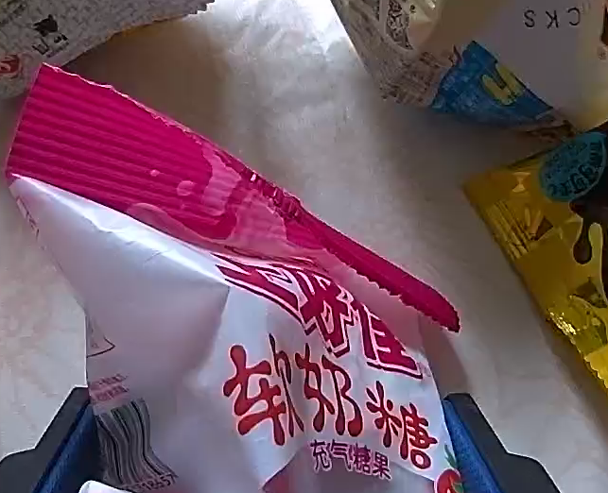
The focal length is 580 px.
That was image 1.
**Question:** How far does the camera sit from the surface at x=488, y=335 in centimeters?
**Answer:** 14.1 cm.

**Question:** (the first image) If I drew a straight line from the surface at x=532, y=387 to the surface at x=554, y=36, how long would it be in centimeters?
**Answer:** 9.5 cm.

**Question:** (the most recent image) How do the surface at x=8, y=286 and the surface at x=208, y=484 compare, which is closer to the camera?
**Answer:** The surface at x=208, y=484.

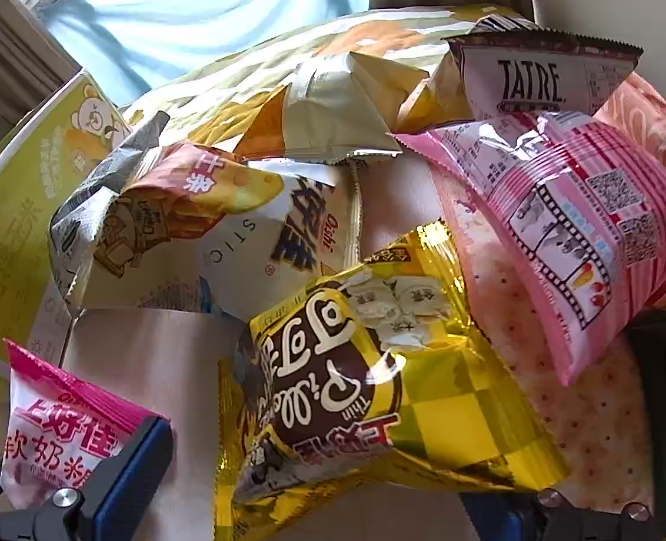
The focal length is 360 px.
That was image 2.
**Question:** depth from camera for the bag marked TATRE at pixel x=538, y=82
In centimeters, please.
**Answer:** 11.4 cm.

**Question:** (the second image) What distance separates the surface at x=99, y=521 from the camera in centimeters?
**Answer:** 5.2 cm.

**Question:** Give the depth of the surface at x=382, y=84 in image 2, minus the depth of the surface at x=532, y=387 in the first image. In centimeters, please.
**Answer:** 6.1 cm.

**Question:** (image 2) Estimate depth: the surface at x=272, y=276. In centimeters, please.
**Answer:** 13.1 cm.

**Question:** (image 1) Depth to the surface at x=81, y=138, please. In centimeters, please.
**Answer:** 9.0 cm.

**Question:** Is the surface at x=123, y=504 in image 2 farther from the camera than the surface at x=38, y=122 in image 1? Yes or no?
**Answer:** No.

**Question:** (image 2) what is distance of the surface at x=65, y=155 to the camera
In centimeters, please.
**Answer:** 22.3 cm.

